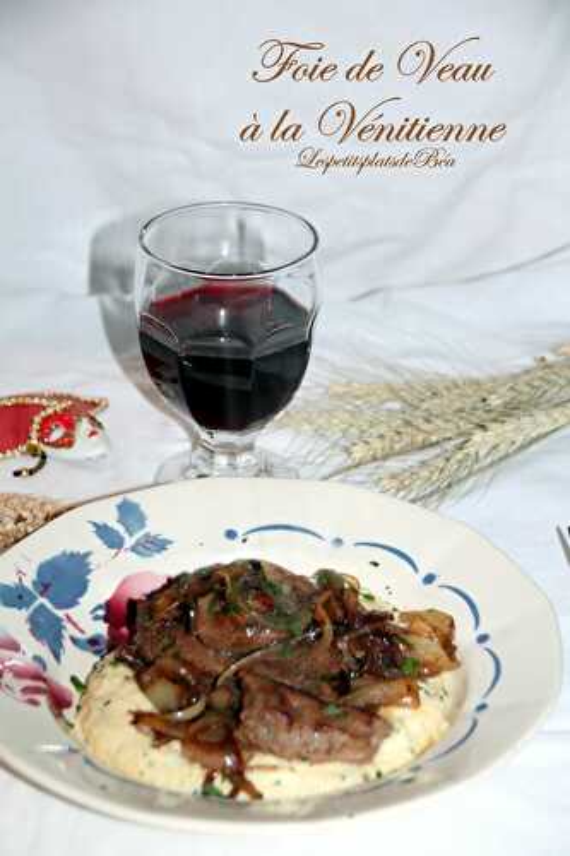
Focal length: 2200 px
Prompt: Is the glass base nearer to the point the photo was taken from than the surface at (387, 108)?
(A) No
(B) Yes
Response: B

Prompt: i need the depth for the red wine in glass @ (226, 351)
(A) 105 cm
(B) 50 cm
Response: A

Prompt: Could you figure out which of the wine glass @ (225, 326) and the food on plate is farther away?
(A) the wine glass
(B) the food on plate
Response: A

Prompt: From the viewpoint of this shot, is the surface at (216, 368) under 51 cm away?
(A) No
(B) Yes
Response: A

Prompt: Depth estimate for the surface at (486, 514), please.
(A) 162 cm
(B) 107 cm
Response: B

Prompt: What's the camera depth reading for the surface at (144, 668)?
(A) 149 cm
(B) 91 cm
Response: B

